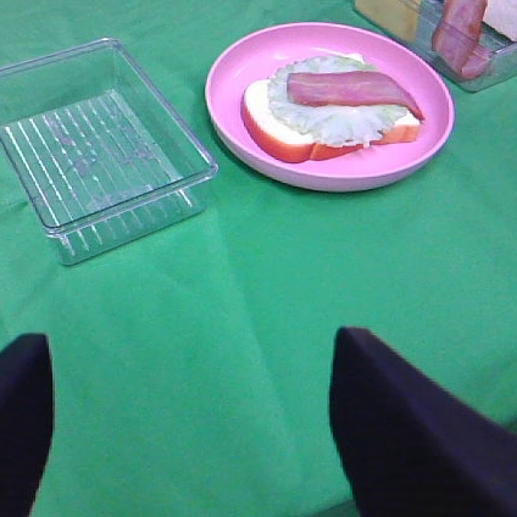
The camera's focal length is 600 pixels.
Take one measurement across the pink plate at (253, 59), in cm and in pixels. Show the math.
Physical span ≈ 20.7 cm
Edges: (206, 83), (449, 131)
Span in pixels = √((449 - 206)² + (131 - 83)²) = 248 px
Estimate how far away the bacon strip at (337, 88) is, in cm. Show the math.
Physical span ≈ 11.0 cm
Edges: (287, 82), (411, 97)
Span in pixels = √((411 - 287)² + (97 - 82)²) = 125 px
Distance from the camera = focal length × physical span / span in pixels = 600 × 11.0 / 125 = 52.8 cm
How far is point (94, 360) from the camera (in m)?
0.39
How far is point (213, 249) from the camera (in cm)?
45.0
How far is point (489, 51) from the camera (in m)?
0.54
